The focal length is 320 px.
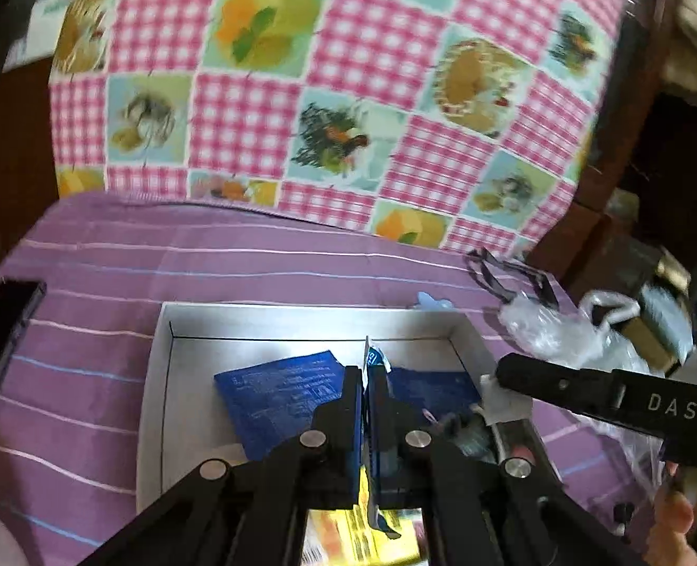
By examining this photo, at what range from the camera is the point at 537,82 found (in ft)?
0.947

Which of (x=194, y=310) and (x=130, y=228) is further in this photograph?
(x=130, y=228)

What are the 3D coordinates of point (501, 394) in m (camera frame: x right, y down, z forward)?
(0.081, 0.059, 0.150)

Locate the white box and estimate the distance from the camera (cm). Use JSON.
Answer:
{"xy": [160, 360], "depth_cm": 19.1}

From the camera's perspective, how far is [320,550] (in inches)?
4.40

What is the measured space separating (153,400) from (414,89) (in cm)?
37.3

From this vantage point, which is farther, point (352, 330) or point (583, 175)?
point (583, 175)

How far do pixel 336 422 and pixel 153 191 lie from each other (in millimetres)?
404

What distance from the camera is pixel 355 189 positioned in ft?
1.318

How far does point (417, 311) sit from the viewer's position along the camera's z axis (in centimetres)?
28.0

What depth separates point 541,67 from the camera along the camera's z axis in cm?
27.4

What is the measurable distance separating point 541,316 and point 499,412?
209 millimetres

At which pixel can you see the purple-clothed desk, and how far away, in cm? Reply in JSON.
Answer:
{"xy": [92, 307], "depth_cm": 22.6}

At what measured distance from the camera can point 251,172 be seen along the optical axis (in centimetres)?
36.6

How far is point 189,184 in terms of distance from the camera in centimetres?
36.4

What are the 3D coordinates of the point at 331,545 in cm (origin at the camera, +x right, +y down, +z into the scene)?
(-1.0, 12.6, 11.7)

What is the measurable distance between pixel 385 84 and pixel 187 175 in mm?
260

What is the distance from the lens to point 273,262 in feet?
1.126

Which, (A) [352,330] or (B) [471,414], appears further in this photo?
(A) [352,330]
